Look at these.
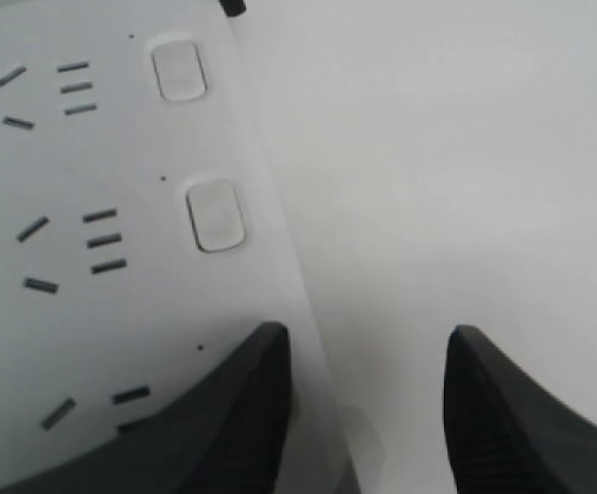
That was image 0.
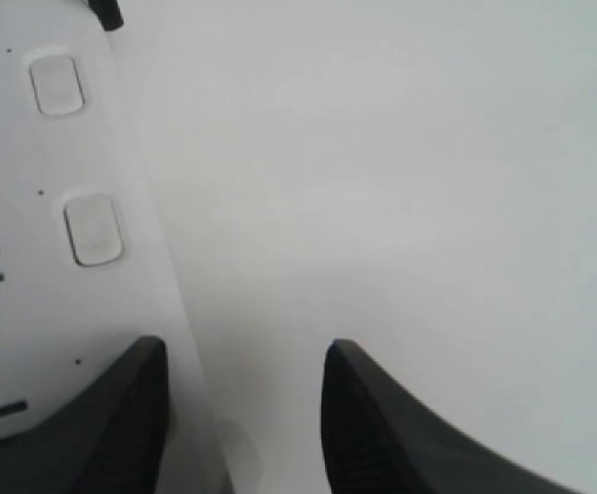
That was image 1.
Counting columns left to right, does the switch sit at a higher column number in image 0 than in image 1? yes
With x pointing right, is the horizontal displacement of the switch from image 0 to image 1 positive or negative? negative
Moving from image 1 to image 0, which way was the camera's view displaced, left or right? left
